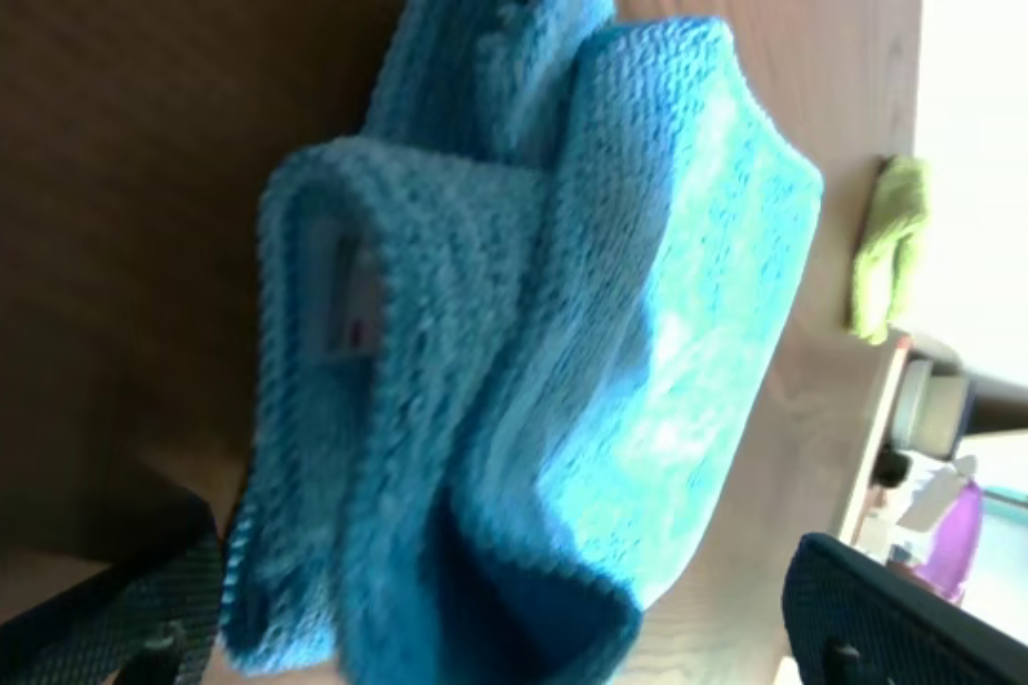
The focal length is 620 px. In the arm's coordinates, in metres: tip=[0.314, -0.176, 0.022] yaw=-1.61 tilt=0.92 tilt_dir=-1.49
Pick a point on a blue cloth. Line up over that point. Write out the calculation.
Blue cloth: at (570, 181)
Going straight down, the gripper lands at: (487, 562)
Offset right in the image ≈ 0.020 m
Offset up in the image ≈ 0.056 m
Image right, in the arm's axes = (cos(yaw), sin(yaw)) = (cos(-1.61), sin(-1.61)) = (-0.039, -0.999)
Image up, in the arm's axes = (-sin(yaw), cos(yaw)) = (0.999, -0.039)
Move = offset right × image right + offset up × image up = 0.020 × (-0.039, -0.999) + 0.056 × (0.999, -0.039) = (0.055, -0.022) m
Goal = tip + move = (0.314, -0.176) + (0.055, -0.022) = (0.369, -0.198) m
Distance to move = √(0.055² + (-0.022)²) = 0.059 m
Lined up before the move (within 0.02 m)? 0.059 ≥ 0.02, so no
